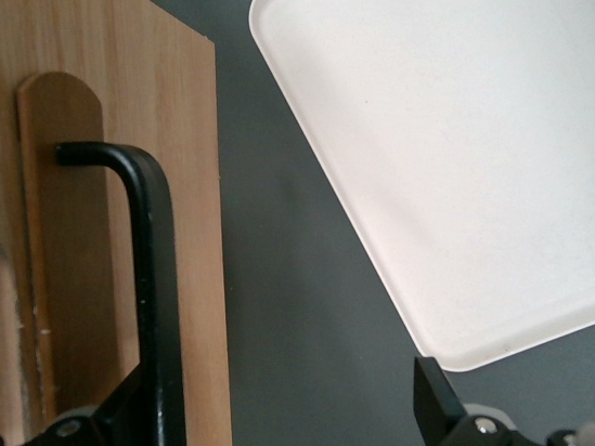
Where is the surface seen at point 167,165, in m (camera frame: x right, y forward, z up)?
(-0.060, 0.196, 0.027)

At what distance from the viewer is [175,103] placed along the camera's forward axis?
0.205 metres

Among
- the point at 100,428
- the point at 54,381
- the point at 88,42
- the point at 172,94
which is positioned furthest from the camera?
the point at 172,94

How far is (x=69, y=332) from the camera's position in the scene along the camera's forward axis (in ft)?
0.457

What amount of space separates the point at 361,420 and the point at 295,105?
0.308 meters

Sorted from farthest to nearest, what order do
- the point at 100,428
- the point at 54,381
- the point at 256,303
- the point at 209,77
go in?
the point at 256,303 > the point at 209,77 > the point at 54,381 > the point at 100,428

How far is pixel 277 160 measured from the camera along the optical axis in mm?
398

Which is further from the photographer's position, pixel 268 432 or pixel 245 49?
pixel 268 432

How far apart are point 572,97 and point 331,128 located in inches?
7.69

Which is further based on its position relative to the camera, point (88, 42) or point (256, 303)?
point (256, 303)

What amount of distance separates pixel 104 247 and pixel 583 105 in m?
0.350

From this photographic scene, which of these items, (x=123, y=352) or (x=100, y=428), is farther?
(x=123, y=352)

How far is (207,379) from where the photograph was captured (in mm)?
215

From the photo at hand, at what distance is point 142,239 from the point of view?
12.1 centimetres

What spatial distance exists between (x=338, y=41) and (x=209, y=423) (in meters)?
0.316

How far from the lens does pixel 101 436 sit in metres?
0.098

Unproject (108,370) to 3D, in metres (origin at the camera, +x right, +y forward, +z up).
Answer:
(-0.069, 0.154, -0.054)

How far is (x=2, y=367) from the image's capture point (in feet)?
0.410

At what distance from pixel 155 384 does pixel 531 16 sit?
0.366 m

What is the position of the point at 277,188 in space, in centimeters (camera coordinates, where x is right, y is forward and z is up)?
(-1.8, 40.2, 3.3)

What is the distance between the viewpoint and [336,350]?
0.403m

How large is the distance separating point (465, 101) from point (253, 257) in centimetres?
24.1

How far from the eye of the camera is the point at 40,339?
5.15 inches
